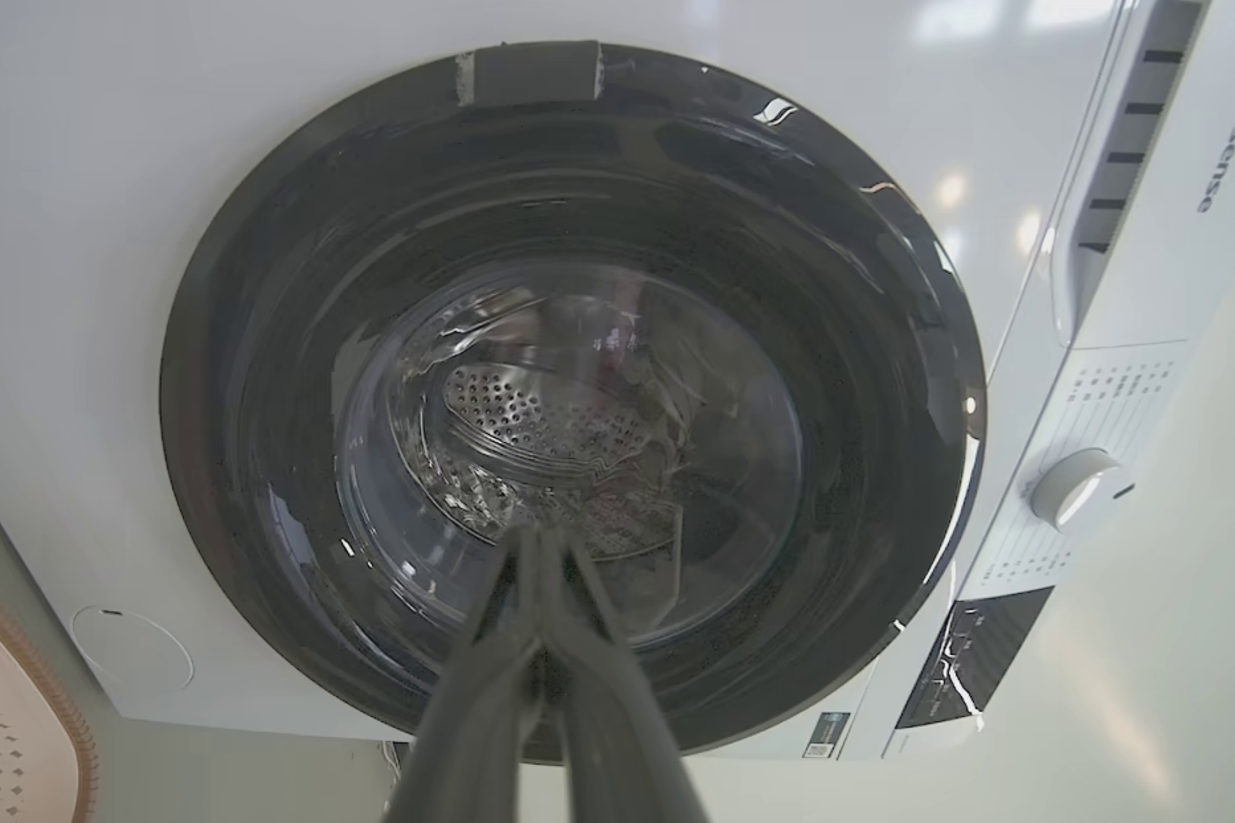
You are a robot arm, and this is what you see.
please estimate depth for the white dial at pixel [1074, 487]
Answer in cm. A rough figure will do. 35
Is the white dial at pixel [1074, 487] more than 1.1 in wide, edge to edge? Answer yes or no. Yes
